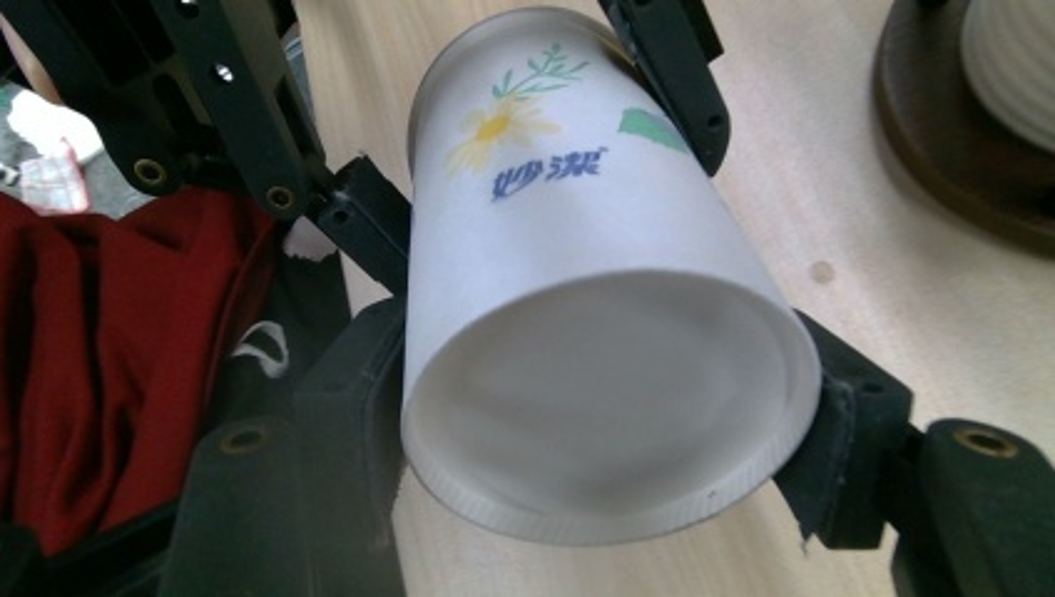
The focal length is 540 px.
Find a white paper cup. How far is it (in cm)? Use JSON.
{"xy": [613, 371], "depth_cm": 6.2}
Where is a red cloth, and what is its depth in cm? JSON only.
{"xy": [133, 292], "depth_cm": 26.5}
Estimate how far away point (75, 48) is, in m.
0.080
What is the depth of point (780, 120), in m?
0.161
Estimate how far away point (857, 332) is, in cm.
14.2
